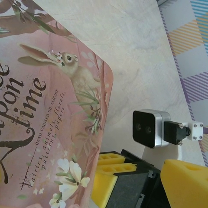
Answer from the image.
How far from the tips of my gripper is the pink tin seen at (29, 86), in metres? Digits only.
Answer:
0.07
